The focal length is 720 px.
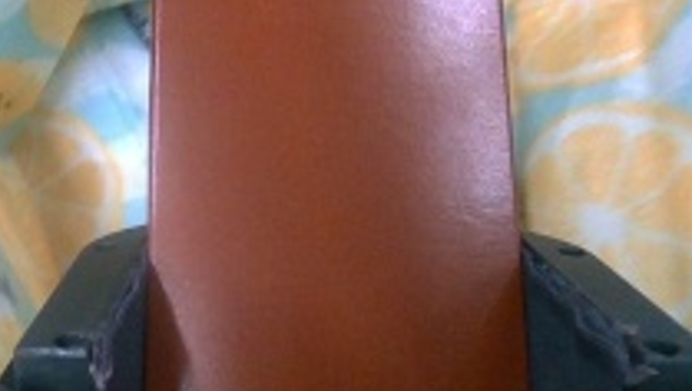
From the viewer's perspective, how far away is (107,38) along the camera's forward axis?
0.20m

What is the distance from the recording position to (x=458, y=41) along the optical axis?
9.3cm

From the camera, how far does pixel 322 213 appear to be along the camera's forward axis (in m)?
0.09

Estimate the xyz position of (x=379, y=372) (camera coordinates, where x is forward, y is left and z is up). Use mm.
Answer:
(82, -4, -20)

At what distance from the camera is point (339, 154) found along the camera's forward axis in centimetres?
8.8

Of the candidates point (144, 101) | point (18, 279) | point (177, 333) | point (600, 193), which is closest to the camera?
point (177, 333)

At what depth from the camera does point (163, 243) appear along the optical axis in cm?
8.5

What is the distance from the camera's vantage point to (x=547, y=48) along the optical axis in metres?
0.17

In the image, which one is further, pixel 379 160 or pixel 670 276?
pixel 670 276

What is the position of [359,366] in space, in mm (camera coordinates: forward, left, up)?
(82, -1, -20)

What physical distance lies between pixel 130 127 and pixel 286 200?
11.3 centimetres

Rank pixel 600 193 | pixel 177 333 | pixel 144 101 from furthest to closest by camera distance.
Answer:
pixel 144 101 → pixel 600 193 → pixel 177 333

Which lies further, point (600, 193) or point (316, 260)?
point (600, 193)

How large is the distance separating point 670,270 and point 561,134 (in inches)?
1.45

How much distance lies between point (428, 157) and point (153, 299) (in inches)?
1.45

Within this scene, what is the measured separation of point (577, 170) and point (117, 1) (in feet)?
0.41

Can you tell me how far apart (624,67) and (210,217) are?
0.346ft

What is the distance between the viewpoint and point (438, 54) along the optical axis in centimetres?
9.2

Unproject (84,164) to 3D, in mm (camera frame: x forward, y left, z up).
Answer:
(181, 68, 8)

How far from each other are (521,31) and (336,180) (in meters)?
0.10

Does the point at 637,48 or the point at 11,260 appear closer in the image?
the point at 11,260

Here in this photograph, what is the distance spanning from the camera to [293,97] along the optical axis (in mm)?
89

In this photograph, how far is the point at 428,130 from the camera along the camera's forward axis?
89 millimetres
